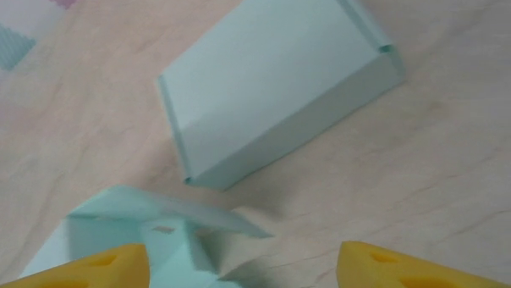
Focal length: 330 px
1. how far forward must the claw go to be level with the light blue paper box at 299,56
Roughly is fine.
13 cm.
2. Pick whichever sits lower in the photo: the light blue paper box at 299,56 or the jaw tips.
In the photo, the jaw tips appear lower than the light blue paper box at 299,56.
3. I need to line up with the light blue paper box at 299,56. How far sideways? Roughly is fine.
Maybe 4 cm to the right.
